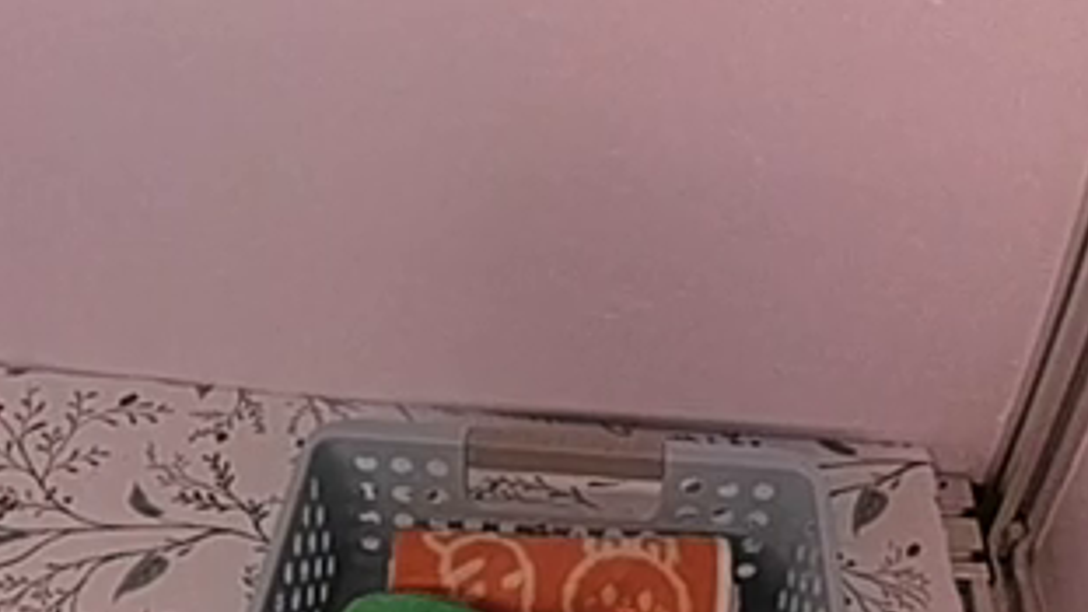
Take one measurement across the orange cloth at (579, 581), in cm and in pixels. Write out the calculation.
Physical size ≈ 13.3 cm
Opposite edges: (392, 551), (734, 606)
Apparent size = √((734 − 392)² + (606 − 551)²) = 346 px
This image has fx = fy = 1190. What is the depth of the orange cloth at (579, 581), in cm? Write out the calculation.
Depth = focal length × physical size / apparent size = 1190 × 13.3 / 346 = 45.7 cm
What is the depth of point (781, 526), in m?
0.460
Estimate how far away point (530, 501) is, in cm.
47.5
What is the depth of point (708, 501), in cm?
46.5
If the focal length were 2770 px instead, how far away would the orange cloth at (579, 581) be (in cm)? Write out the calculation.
Depth = focal length × physical size / apparent size = 2770 × 13.3 / 346 = 106.5 cm
